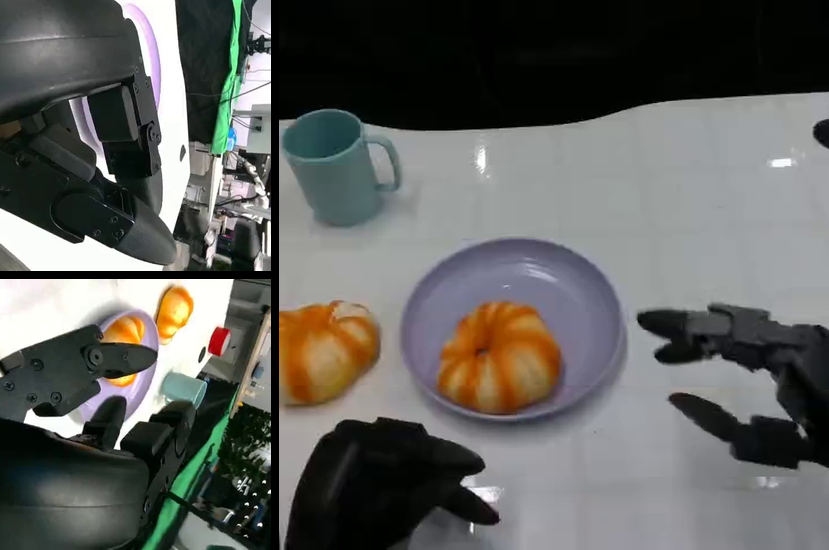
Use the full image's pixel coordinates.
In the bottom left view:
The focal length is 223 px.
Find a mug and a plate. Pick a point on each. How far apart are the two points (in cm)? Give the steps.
Mug: at (183, 389), depth ≈ 54.1 cm
Plate: at (143, 377), depth ≈ 42.9 cm
Gap in the image plane ≈ 9.2 cm
Depth gap = 54.1 - 42.9 = 11.2 cm
Total distance = √(gap in the image plane² + depth gap²) = √(9.2² + 11.2²) = 14.5 cm
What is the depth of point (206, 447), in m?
1.101
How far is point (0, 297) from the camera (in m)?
0.186
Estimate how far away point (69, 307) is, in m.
0.246
